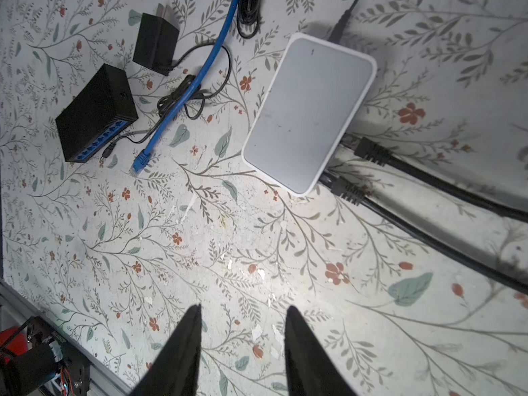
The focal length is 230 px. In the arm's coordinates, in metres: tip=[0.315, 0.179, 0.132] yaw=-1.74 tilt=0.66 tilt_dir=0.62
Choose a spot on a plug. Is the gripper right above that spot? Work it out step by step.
Plug: pixel (157, 40)
Going straight down, the gripper lands at: (306, 247)
Error right in the image ≈ -0.150 m
Error up in the image ≈ 0.196 m
Image right, in the arm's axes = (cos(yaw), sin(yaw)) = (cos(-1.74), sin(-1.74)) = (-0.168, -0.986)
Image up, in the arm's axes = (-sin(yaw), cos(yaw)) = (0.986, -0.168)
Move = error right × image right + error up × image up = -0.150 × (-0.168, -0.986) + 0.196 × (0.986, -0.168) = (0.218, 0.115) m
Target = tip + move = (0.315, 0.179) + (0.218, 0.115) = (0.533, 0.294) m
Distance to move = √(0.218² + 0.115²) = 0.246 m
Lined up (within 0.02 m)? 0.246 ≥ 0.02, so no
